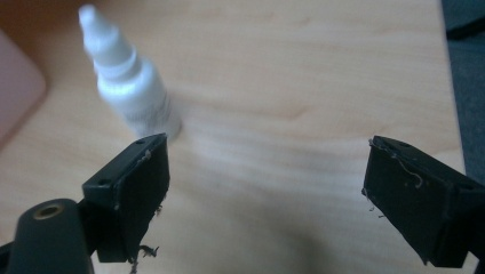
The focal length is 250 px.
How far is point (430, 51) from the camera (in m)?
0.19
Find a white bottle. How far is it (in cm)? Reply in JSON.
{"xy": [130, 85], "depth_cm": 11.8}
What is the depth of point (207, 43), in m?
0.21
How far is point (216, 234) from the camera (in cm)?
13.0
